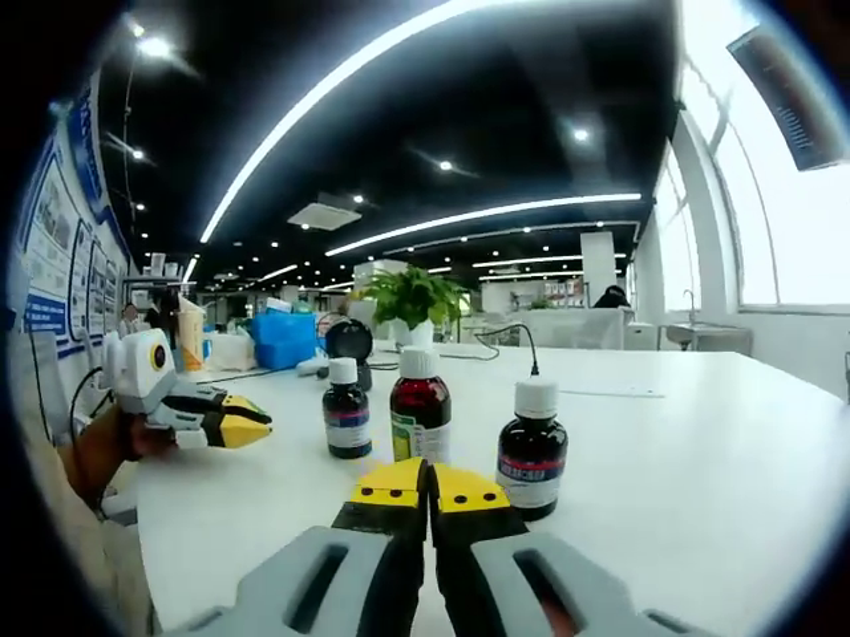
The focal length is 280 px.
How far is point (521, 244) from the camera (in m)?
5.17
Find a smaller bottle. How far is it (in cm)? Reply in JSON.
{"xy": [343, 401], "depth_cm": 24.8}
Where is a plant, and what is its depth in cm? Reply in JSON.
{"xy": [415, 297], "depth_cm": 92.4}
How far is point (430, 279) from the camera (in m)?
0.93
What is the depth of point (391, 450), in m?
0.27
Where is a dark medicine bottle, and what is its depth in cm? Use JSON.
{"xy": [533, 441], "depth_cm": 15.0}
